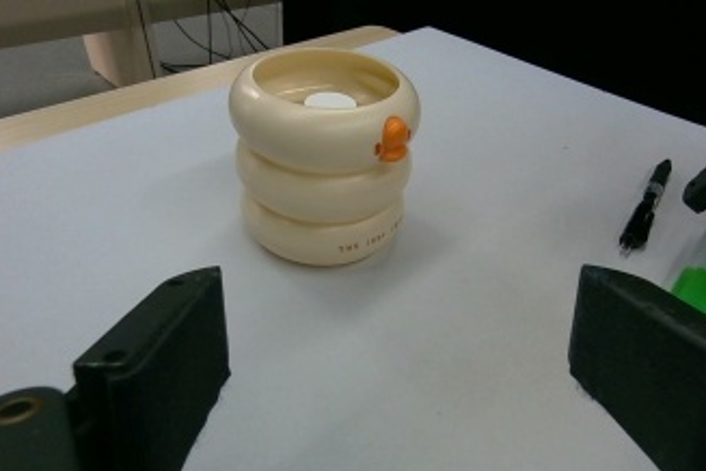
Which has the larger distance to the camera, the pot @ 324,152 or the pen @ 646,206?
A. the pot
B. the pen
B
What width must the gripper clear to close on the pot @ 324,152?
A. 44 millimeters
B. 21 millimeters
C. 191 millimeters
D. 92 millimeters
D
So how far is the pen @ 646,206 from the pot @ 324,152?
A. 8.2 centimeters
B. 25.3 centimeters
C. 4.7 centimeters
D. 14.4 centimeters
B
